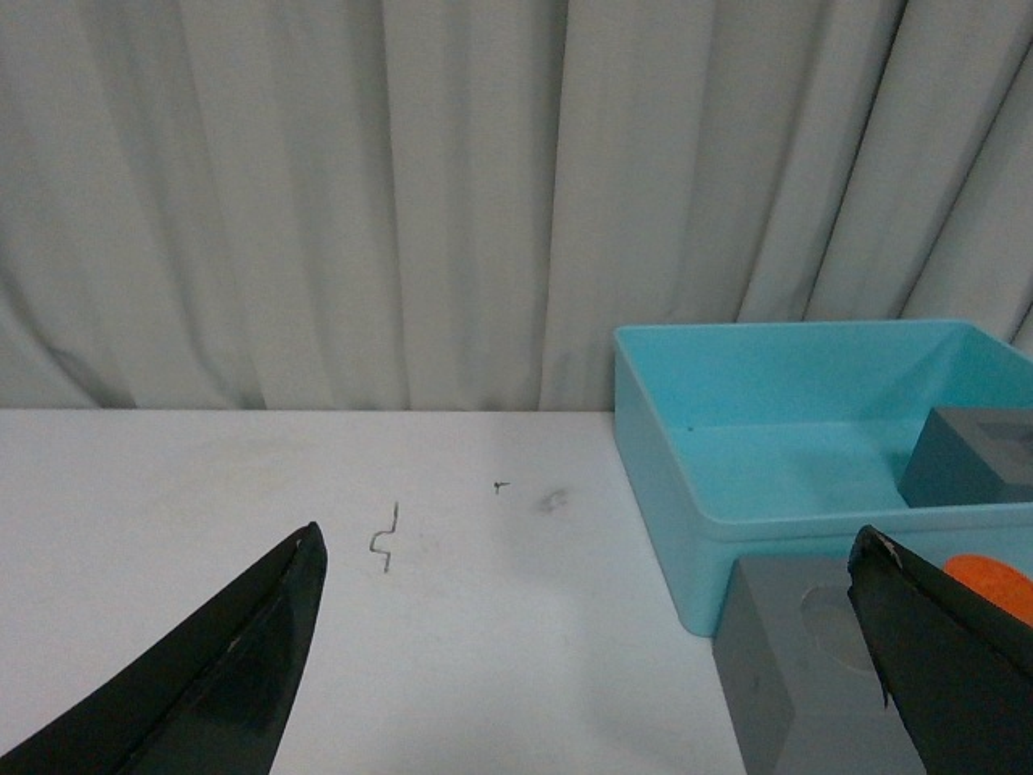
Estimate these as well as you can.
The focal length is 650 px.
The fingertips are 26.1 centimetres off the table.
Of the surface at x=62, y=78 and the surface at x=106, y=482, the surface at x=106, y=482 is lower.
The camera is 33.3 centimetres above the table.
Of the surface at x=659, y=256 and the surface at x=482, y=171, the surface at x=659, y=256 is lower.
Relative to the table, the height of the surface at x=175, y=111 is 26.5 centimetres.
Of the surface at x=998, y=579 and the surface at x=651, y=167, the surface at x=651, y=167 is higher.
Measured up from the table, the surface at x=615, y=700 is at 0.0 centimetres.
